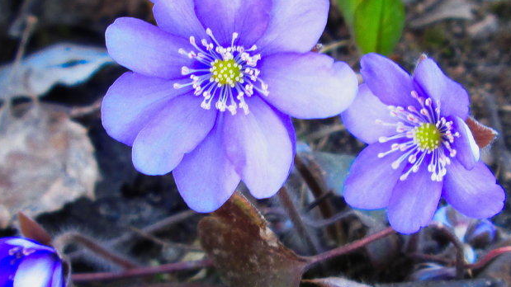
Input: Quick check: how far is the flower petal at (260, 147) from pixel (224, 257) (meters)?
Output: Roughly 0.023 m
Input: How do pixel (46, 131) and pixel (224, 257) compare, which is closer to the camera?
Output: Pixel (224, 257)
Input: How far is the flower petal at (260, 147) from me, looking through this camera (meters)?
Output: Roughly 0.105 m
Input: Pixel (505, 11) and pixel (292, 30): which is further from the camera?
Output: Pixel (505, 11)
